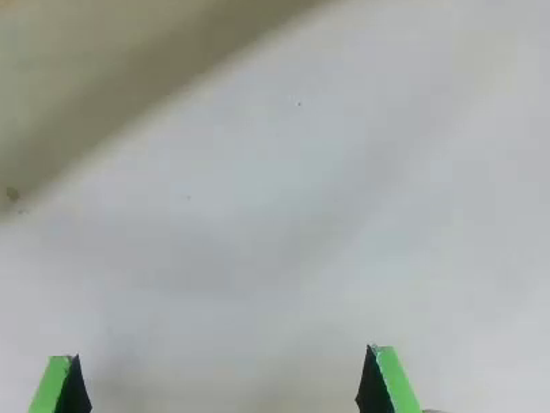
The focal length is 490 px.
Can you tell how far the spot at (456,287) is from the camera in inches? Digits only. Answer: 9.4
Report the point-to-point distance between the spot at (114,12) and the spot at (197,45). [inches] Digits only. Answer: 2.2
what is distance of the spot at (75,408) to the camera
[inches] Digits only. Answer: 4.7
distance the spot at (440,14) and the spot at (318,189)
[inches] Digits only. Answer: 5.0
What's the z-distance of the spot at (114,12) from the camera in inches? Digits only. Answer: 10.1
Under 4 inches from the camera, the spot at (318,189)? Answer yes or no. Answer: No
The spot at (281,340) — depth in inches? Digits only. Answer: 9.2
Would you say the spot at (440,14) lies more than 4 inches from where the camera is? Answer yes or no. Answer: Yes
